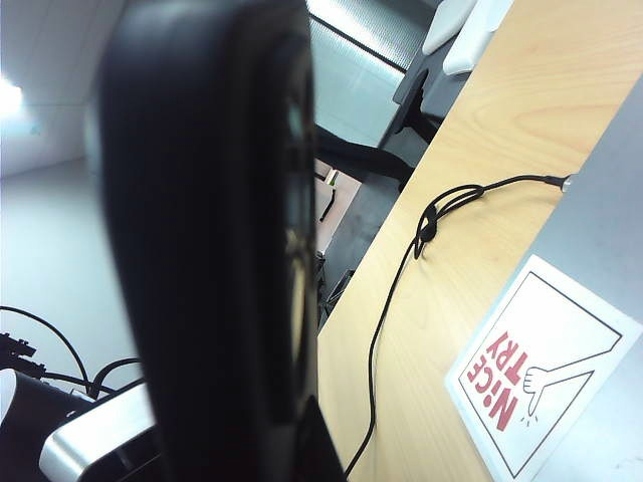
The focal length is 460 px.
point (32, 329) or point (411, 37) farther away:
point (411, 37)
point (38, 52) camera depth:
11.0 feet
less depth (point (76, 329) vs point (615, 444)):
point (615, 444)
d(point (621, 370), point (411, 37)):
15.7 feet
point (14, 131) distance to camera:
11.6 feet
viewer distance to point (621, 370):
0.6 feet
